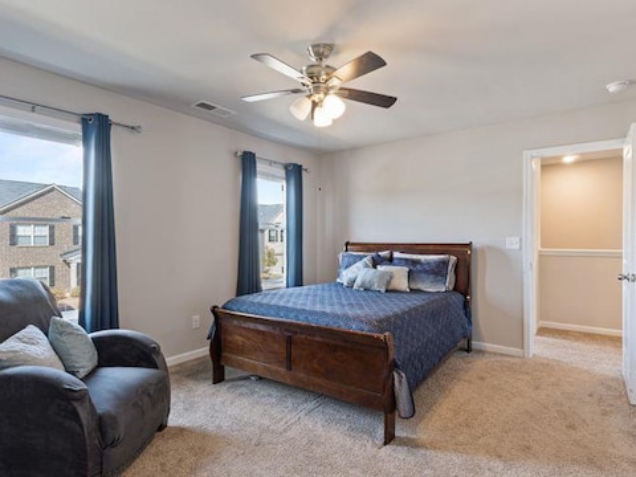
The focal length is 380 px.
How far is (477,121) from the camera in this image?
399cm

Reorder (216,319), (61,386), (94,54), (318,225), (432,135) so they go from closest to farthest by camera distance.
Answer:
(61,386)
(94,54)
(216,319)
(432,135)
(318,225)

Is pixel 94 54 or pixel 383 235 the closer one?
pixel 94 54

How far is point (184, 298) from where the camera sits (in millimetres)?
3780

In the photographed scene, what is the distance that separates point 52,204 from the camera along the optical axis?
9.72 feet

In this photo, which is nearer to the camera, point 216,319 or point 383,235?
point 216,319

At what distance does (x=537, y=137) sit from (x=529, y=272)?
4.52 ft

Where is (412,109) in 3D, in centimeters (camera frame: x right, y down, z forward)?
(90, -122, 361)

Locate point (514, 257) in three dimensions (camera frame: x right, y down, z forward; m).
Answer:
(2.06, 0.20, 3.97)

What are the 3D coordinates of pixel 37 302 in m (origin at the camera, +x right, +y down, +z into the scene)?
(-1.71, 0.39, 2.34)

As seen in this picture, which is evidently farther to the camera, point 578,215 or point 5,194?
point 578,215

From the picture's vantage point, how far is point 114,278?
10.1 ft

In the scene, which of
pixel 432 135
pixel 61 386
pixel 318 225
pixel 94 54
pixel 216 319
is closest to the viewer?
pixel 61 386

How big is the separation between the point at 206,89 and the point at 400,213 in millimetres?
2676

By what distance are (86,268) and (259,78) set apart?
198cm

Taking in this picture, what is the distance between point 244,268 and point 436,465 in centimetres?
277

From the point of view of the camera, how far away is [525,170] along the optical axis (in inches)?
154

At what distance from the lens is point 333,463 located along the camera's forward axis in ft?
6.87

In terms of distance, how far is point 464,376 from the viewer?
11.0 ft

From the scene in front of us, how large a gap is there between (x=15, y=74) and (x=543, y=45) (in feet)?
11.7

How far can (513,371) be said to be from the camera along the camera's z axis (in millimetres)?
3474

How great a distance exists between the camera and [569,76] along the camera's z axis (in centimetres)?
289

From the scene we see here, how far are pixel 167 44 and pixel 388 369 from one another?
8.05 ft
